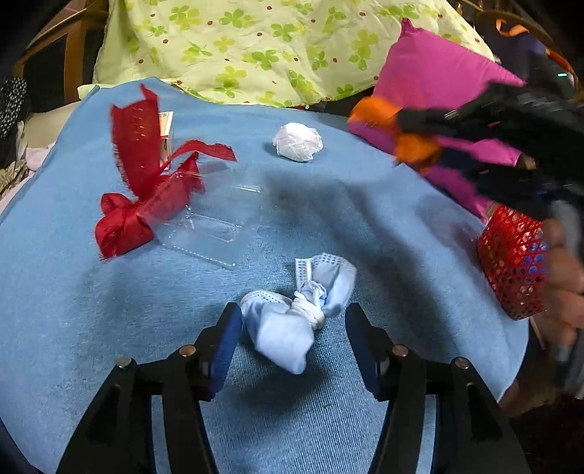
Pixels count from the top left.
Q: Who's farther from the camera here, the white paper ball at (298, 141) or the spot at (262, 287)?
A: The white paper ball at (298, 141)
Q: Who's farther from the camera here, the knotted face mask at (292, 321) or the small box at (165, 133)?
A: The small box
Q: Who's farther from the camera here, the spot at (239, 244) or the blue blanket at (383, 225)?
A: The blue blanket at (383, 225)
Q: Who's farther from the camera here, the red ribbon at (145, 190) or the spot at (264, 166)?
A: The spot at (264, 166)
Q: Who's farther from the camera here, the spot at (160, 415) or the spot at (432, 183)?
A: The spot at (432, 183)
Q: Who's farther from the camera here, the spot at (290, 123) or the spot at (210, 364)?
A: The spot at (290, 123)
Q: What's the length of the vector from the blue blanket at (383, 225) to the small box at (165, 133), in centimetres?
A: About 26.6cm
